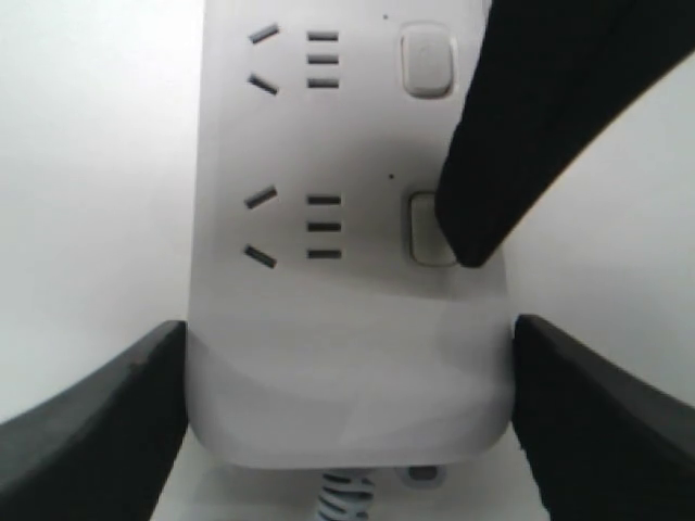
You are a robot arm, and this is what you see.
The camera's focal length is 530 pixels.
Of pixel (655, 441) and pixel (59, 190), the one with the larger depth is pixel (59, 190).
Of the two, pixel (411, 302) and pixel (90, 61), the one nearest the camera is pixel (411, 302).
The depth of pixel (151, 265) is 14.1 centimetres.
